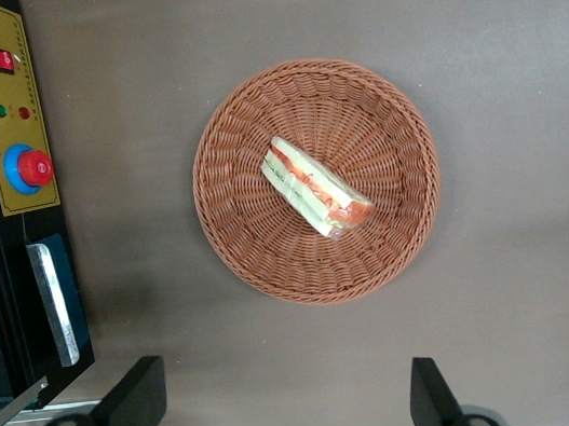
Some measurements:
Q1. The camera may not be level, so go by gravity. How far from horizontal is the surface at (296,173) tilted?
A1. 44 deg

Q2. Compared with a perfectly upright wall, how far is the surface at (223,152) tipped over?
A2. 34 deg

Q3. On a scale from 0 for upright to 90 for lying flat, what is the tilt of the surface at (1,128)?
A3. 2 deg

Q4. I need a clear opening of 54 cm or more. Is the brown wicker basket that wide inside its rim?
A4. no

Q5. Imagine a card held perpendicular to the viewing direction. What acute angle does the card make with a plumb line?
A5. 77 deg

